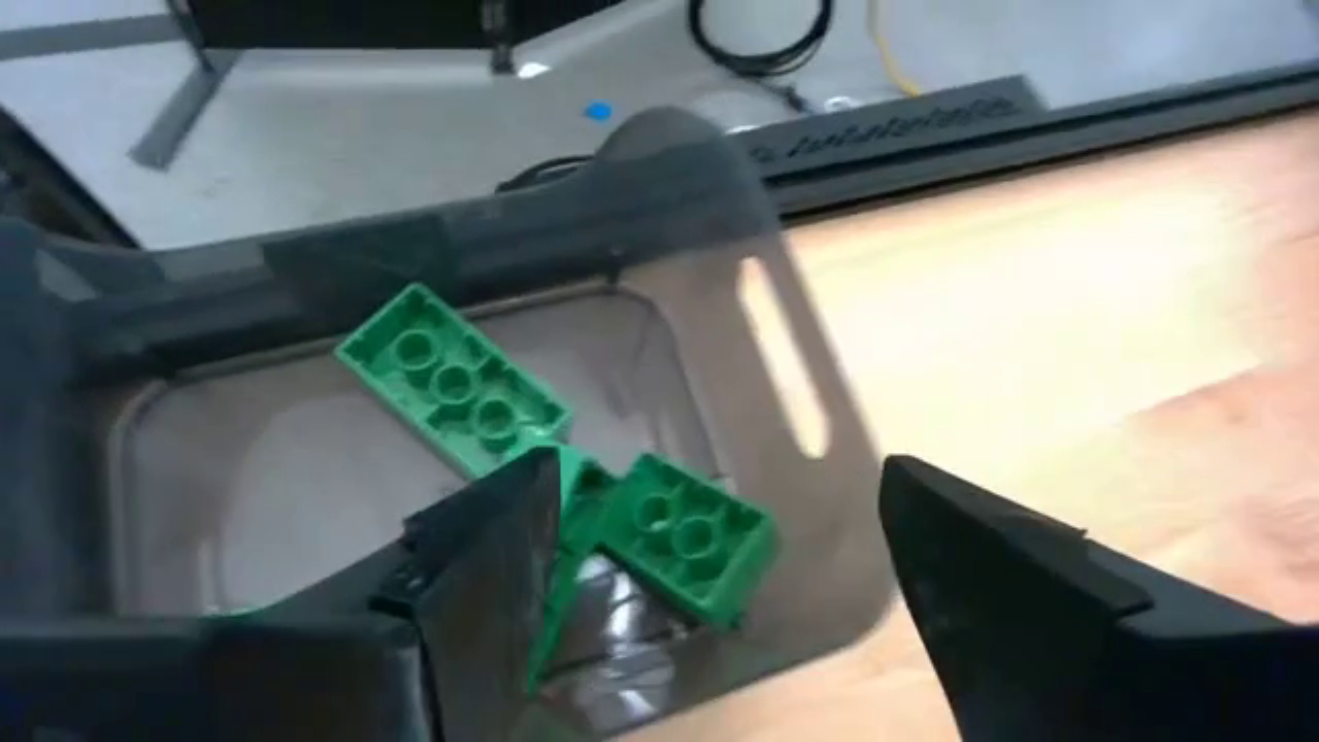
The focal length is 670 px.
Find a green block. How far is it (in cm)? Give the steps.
Location: (475, 402)
Opposite edges: (417, 428), (493, 344)
Apparent size = √((493 - 417)² + (428 - 344)²) = 113 px
Physical size ≈ 3.3 cm
Depth = focal length · physical size / apparent size = 670 · 3.3 / 113 = 19.6 cm
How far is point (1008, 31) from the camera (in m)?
1.574
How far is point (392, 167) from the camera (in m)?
1.188
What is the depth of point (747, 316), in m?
0.203
